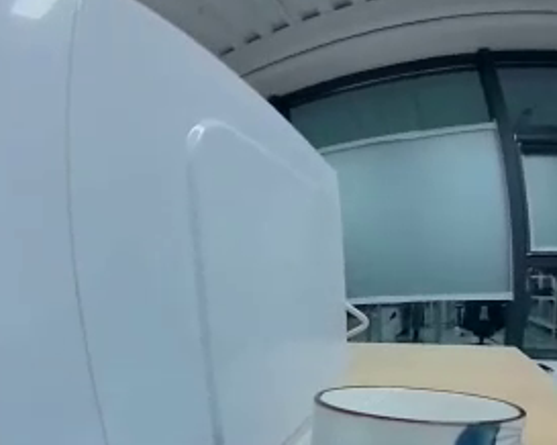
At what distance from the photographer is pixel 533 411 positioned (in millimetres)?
253

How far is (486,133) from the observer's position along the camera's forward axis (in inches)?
86.62

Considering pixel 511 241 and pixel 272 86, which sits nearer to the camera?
pixel 511 241

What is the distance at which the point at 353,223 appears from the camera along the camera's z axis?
2.524m

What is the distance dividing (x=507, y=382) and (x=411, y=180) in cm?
220.2

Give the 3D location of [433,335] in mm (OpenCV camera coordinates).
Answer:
(1202, 775, 2139)

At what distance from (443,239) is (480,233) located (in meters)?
0.264

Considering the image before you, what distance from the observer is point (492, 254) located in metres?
2.032

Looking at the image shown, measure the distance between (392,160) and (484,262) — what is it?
100.6 centimetres

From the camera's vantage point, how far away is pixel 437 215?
7.412ft

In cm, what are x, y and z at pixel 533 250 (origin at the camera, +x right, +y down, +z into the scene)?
(172.9, 4.2, 187.5)

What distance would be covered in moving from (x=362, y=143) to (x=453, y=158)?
698mm

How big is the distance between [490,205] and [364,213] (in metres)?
0.922

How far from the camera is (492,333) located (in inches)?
77.20

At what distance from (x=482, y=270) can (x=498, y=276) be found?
12.3 centimetres

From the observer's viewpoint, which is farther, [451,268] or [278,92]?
[278,92]

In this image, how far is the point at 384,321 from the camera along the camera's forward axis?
2308mm

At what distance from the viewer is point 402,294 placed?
88.68 inches

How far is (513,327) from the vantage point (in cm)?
182.8

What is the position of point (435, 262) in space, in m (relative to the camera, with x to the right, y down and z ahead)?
(1.149, 0.227, 2.198)

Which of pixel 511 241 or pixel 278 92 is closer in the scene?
pixel 511 241
